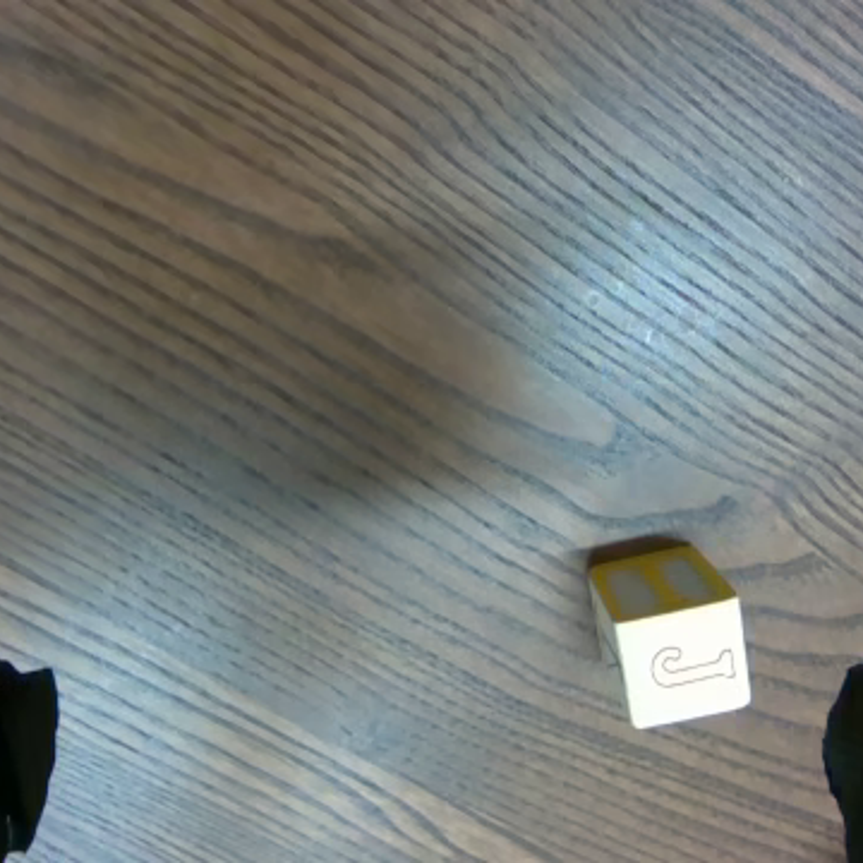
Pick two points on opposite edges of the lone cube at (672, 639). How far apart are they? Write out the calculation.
Actual size ≈ 4.6 cm
Endpoints: (654, 541), (687, 720)
Apparent size = √((687 - 654)² + (720 - 541)²) = 182 px
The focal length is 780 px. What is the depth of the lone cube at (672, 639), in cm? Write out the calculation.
Distance from the camera = focal length · actual size / apparent size = 780 · 4.6 / 182 = 19.7 cm
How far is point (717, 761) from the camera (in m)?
0.228
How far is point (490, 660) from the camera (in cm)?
21.7
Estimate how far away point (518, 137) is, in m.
0.178
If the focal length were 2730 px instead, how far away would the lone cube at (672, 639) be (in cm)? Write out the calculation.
Distance from the camera = focal length · actual size / apparent size = 2730 · 4.6 / 182 = 69.0 cm
